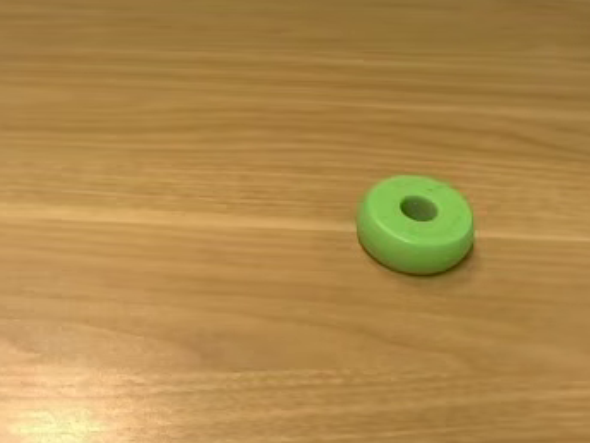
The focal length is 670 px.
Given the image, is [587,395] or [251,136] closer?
[587,395]

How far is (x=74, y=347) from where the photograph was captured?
25.0 cm

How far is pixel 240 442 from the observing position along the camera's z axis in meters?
0.228

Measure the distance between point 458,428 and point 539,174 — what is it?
6.82 inches

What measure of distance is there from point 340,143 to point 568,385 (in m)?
0.170

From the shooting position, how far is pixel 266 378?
0.248 m

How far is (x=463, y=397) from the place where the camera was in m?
0.250

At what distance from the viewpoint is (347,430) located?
9.26 inches

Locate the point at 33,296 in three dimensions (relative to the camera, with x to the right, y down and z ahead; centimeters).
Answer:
(-10.5, 3.0, 26.6)

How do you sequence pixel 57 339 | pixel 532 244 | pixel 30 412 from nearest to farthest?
pixel 30 412
pixel 57 339
pixel 532 244

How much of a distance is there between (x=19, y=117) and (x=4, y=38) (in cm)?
9.0

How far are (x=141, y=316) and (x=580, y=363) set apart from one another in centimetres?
17.6

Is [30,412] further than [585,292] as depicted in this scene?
No

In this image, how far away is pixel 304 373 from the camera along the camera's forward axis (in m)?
0.251

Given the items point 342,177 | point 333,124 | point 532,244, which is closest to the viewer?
point 532,244

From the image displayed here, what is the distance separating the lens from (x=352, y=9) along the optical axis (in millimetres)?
490

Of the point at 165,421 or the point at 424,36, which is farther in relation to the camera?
the point at 424,36

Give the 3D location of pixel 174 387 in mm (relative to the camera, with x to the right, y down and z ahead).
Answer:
(-44, 60, 241)

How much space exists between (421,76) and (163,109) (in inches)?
6.48

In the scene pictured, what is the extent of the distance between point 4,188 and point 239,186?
4.35 inches

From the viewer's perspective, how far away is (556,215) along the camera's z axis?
1.104 ft

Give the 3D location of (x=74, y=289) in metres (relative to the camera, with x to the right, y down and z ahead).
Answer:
(-0.090, 0.028, 0.271)

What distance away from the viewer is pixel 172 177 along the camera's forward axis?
12.99 inches
